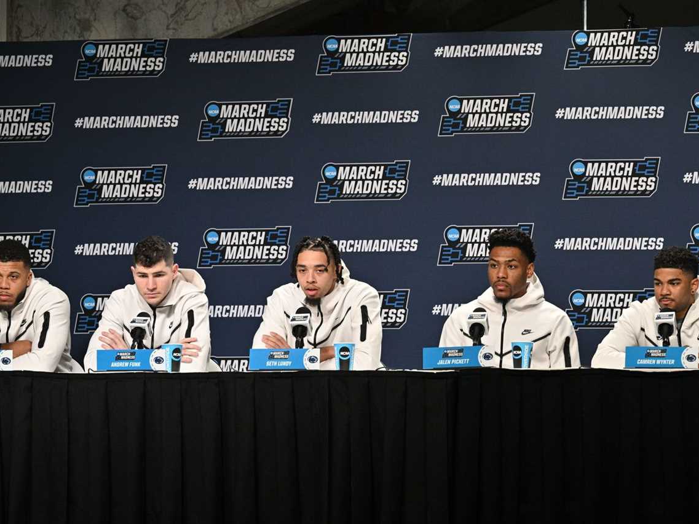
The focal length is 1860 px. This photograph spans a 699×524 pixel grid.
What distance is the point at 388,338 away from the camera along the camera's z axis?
10744 millimetres

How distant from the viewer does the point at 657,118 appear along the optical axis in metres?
10.6

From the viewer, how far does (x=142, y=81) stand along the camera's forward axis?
11302 mm

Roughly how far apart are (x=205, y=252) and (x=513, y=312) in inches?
95.3

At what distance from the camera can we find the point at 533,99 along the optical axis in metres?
10.8

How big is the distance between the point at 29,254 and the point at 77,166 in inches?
75.0

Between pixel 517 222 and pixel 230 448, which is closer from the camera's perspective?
pixel 230 448

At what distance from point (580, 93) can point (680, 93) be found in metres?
0.57

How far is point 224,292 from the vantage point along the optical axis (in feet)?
36.0

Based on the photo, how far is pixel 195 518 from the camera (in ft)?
20.1

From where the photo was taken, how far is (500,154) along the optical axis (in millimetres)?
10805

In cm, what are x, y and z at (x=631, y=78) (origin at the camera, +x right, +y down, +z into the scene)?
(163, -106, 1073)

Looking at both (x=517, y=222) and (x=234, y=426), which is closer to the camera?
(x=234, y=426)

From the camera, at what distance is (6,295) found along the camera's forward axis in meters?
9.17

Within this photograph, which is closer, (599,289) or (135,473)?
(135,473)

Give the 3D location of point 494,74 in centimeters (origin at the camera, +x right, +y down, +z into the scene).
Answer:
(85, -111, 1093)

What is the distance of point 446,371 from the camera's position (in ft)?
20.0

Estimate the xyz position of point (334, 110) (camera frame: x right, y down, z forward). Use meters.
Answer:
(-0.09, -0.91, 11.11)

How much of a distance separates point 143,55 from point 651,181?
3.18 m

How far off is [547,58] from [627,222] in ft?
3.59

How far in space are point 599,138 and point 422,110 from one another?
1056 mm
